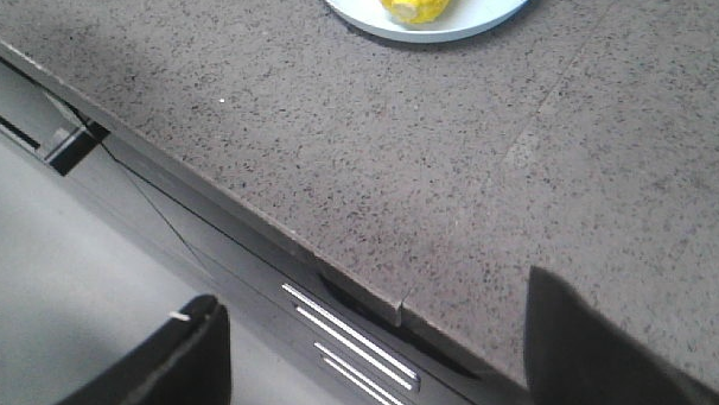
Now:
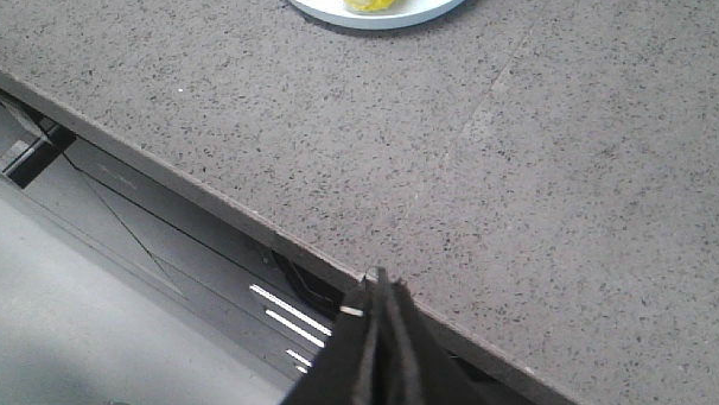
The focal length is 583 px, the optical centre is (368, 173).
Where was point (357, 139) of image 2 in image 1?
[398, 159]
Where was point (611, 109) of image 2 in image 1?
[665, 138]
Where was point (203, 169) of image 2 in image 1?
[243, 184]
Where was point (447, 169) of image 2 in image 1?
[489, 195]
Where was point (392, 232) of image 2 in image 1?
[430, 259]
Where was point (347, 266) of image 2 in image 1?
[384, 293]
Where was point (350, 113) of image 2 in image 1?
[391, 131]
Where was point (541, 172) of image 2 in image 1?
[588, 203]
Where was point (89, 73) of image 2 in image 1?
[132, 78]
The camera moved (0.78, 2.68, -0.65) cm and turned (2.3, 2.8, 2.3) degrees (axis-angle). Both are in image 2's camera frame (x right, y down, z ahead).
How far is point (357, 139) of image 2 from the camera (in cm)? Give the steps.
Match in image 1: (398, 159)
Lens distortion: small
Without the rotation = (398, 159) rotated by (-2.3, -2.8, -2.3) degrees = (369, 182)
Shift in y = 182 − 139 = 43 px
Pixels from centre = 182 − 173 = 9 px
Depth = (focal length × move down − pixels from centre × move ahead) ÷ shift = (583 × 2.68 − 9 × (-0.65)) ÷ 43 = (1562.44 − (-5.85)) ÷ 43 = 1568.29 ÷ 43 = 36.5 cm
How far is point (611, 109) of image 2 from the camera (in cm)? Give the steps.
Match in image 1: (665, 138)
Lens distortion: small
Without the rotation = (665, 138) rotated by (-2.3, -2.8, -2.3) degrees = (628, 151)
Shift in y = 151 − 109 = 42 px
Pixels from centre = 151 − 173 = -22 px
Depth = (focal length × move down − pixels from centre × move ahead) ÷ shift = (583 × 2.68 − (-22) × (-0.65)) ÷ 42 = (1562.44 − 14.3) ÷ 42 = 1548.14 ÷ 42 = 36.9 cm
